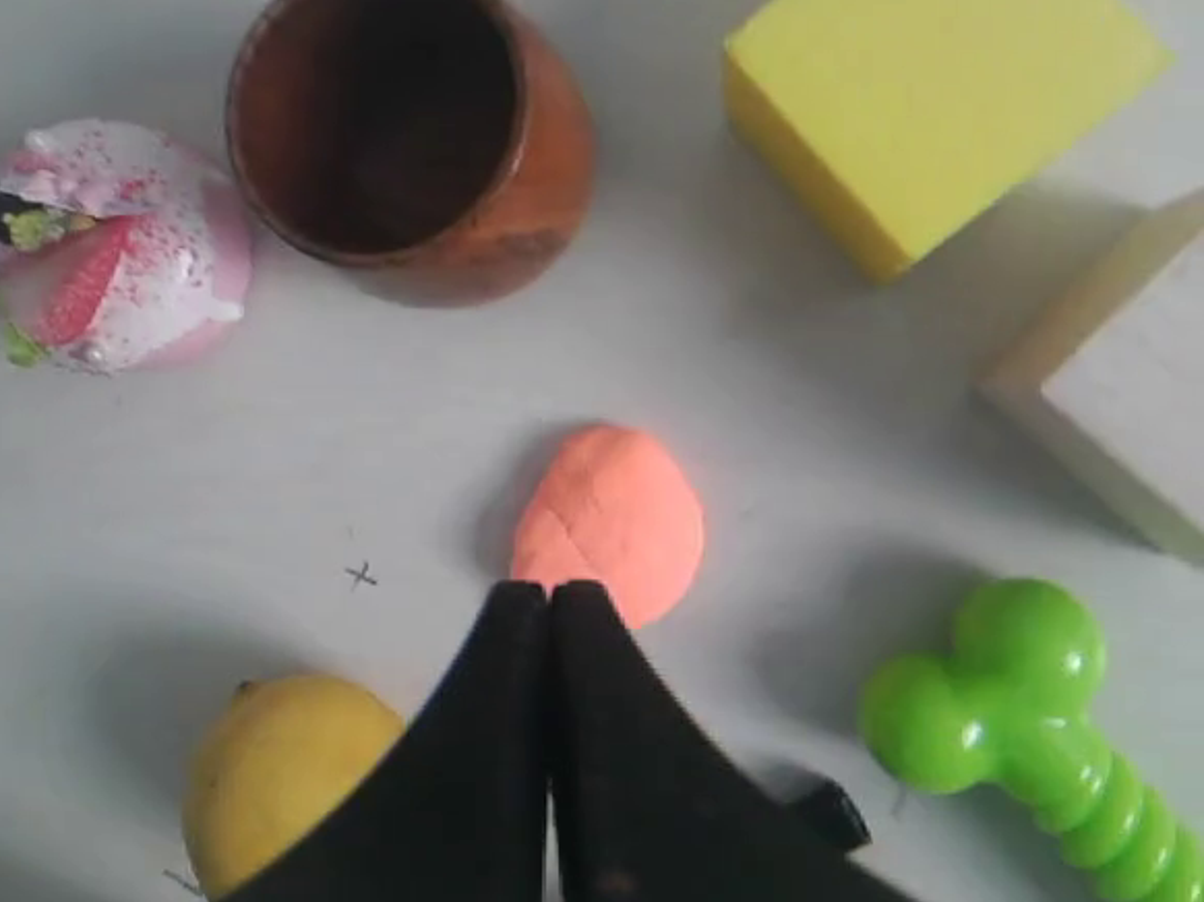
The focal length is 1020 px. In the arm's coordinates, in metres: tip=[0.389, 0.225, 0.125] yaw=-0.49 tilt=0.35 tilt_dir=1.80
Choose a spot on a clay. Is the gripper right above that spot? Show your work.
Clay: pixel (609, 522)
Where the gripper would land: (667, 451)
Offset right in the picture ≈ -0.013 m
Offset up in the picture ≈ -0.018 m
Picture right, in the arm's axes = (cos(yaw), sin(yaw)) = (cos(-0.49), sin(-0.49)) = (0.882, -0.471)
Picture up, in the arm's axes = (-sin(yaw), cos(yaw)) = (0.471, 0.882)
Move = offset right × picture right + offset up × picture up = -0.013 × (0.882, -0.471) + (-0.018) × (0.471, 0.882) = (-0.020, -0.010) m
New position = tip + move = (0.389, 0.225) + (-0.020, -0.010) = (0.369, 0.215) m
Distance to move = √((-0.020)² + (-0.010)²) = 0.022 m
Lined up (within 0.02 m)? 0.022 ≥ 0.02, so no
